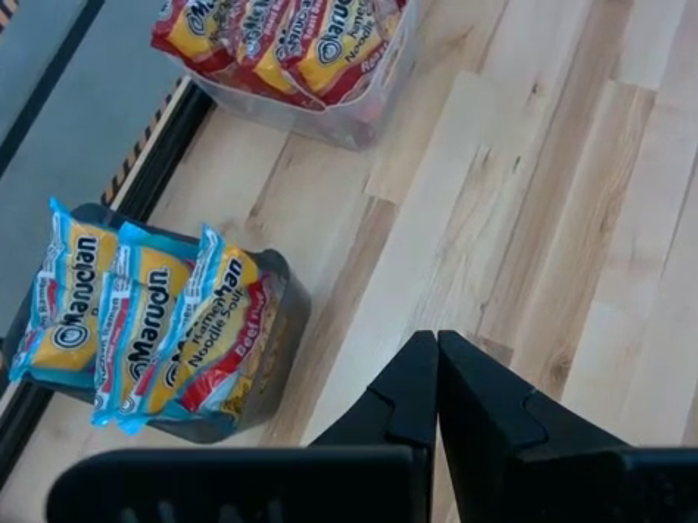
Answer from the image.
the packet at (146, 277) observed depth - 12.9 in
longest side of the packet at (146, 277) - 5.1 in
